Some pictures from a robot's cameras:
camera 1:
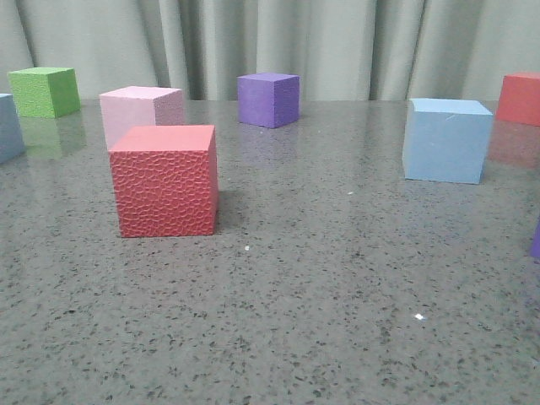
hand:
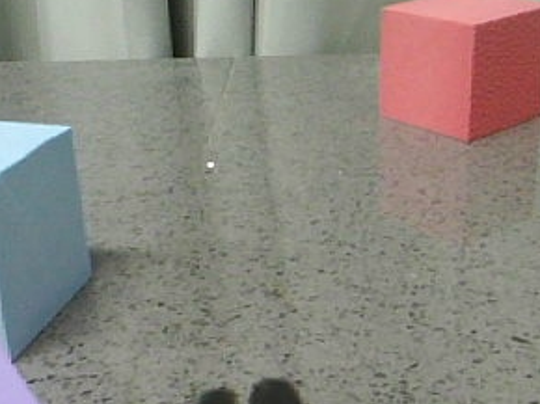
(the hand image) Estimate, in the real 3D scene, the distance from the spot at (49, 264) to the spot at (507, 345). Somewhere around 6.1 inches.
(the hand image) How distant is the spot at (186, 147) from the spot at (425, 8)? Straight line: 5.6 inches.
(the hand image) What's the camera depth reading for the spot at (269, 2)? Around 24.7 inches.
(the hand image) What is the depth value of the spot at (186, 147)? 18.5 inches, roughly.
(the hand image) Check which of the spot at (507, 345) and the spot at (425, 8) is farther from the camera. The spot at (425, 8) is further.
